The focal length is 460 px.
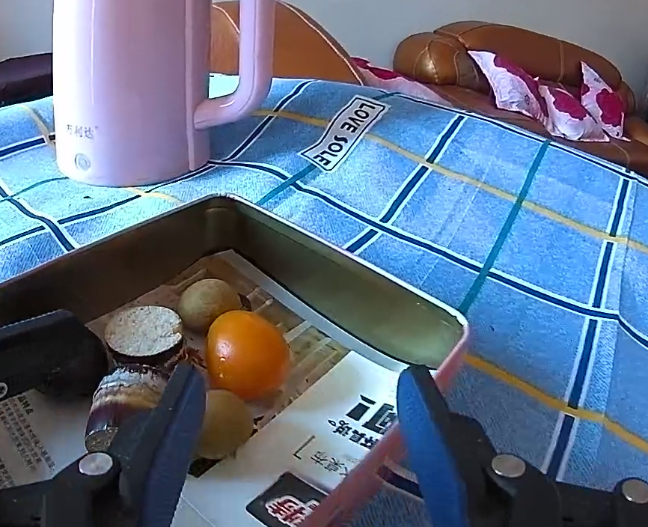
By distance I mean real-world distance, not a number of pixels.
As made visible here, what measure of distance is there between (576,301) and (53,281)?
28.9 centimetres

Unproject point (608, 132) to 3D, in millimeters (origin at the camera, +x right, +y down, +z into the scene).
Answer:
(1781, -795, 2381)

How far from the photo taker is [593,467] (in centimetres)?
16.7

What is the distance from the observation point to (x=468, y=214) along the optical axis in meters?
0.318

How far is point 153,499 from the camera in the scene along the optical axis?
2.69 inches

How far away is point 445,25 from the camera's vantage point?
237.3 cm

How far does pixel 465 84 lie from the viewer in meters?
2.119

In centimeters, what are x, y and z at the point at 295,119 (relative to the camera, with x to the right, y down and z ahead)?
(-2.5, -13.1, 40.3)

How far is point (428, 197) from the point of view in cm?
33.2

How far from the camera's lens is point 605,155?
6.766 ft

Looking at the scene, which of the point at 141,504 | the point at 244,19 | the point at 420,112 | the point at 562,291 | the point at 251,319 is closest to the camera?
the point at 141,504

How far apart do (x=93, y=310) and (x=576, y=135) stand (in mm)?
2485

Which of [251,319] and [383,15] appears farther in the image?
[383,15]

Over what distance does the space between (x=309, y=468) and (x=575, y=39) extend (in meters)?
3.579

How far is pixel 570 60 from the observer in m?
2.477

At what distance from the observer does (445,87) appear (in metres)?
2.097

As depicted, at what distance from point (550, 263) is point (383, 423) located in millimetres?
176

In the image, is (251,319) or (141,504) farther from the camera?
(251,319)

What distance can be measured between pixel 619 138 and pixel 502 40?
968 millimetres

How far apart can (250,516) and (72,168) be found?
0.302m

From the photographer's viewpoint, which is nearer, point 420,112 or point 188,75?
point 188,75

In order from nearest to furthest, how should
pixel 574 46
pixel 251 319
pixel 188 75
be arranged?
pixel 251 319 < pixel 188 75 < pixel 574 46

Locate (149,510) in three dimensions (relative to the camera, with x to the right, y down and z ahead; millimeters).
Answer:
(-29, 42, 65)
